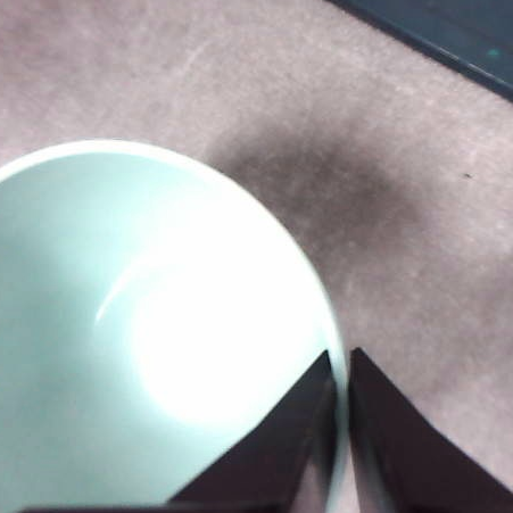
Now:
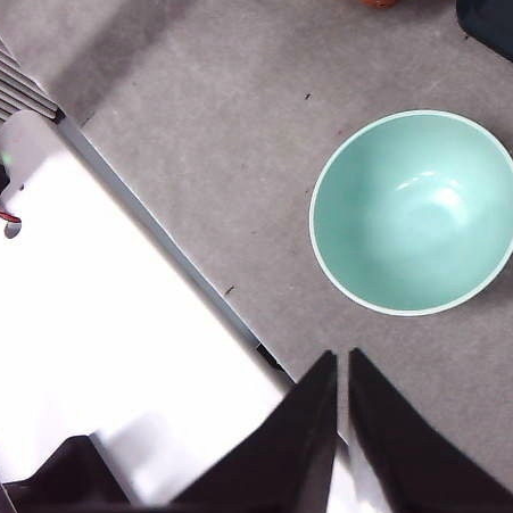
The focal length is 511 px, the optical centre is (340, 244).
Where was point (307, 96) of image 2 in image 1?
out of view
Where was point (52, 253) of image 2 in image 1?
out of view
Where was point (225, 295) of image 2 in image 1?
out of view
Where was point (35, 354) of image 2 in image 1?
out of view
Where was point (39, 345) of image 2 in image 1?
out of view
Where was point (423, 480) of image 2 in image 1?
on the gripper
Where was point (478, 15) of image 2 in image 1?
out of view
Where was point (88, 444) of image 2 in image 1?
out of view
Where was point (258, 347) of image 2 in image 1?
out of view
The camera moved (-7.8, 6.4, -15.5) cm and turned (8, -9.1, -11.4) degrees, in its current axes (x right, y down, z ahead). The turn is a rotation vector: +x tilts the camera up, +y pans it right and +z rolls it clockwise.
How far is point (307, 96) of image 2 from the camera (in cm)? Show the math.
In image 1: out of view, so can't triangulate
Depth ≈ 39.5 cm
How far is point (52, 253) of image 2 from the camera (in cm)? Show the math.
In image 1: out of view, so can't triangulate
Depth ≈ 43.4 cm
